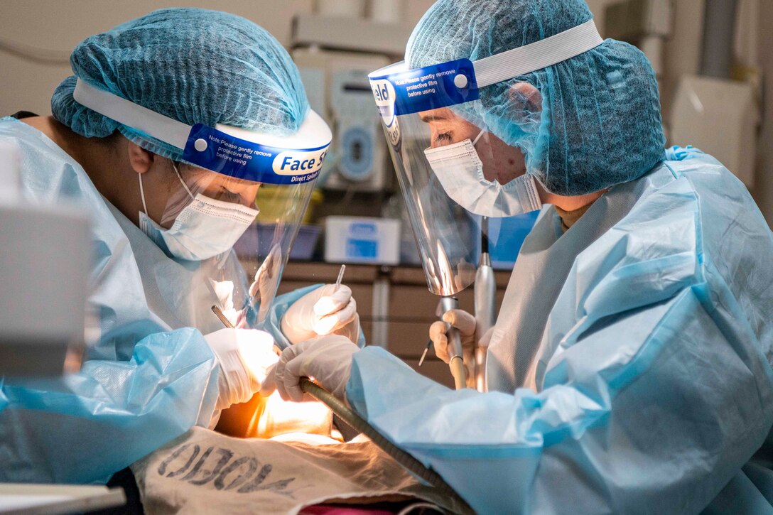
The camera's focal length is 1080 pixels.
How far is the face shield near (x=466, y=150) from where the picture was taken?
The camera is 105 cm from the face shield near (x=466, y=150).
Does the face shield headband near (x=223, y=141) fall at a range of less than 40 cm from the camera?
No.
Say the depth of the dental handpiece near (x=483, y=305).
Its depth is about 121 cm.
which one closer to camera, the point at (x=498, y=432) or the white surgical mask near (x=199, y=226)?
It's the point at (x=498, y=432).
